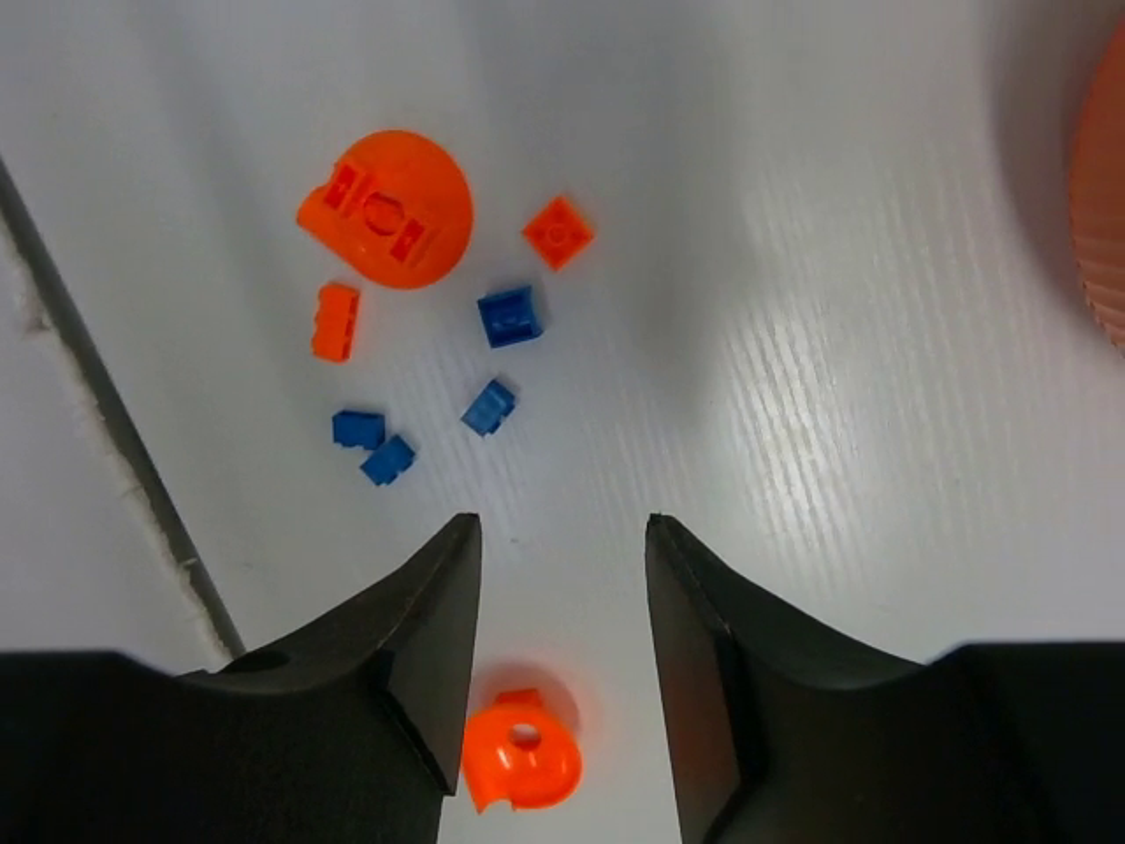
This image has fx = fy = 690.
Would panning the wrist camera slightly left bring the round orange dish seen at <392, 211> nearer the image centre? yes
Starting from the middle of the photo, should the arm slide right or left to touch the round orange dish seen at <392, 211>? left
